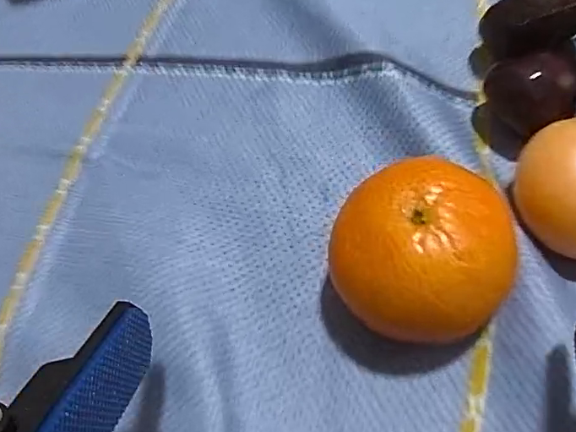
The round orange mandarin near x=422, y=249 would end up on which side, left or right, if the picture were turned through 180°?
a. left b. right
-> a. left
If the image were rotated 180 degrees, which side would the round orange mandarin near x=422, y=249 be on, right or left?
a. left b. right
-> a. left
